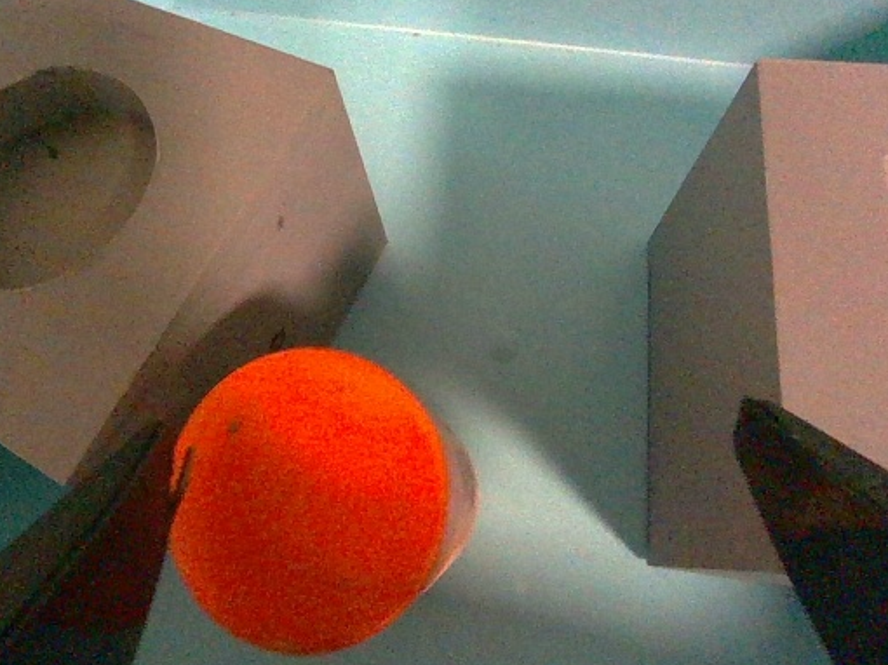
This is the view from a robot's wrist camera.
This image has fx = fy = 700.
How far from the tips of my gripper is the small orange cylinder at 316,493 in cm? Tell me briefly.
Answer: The gap is 2.4 cm.
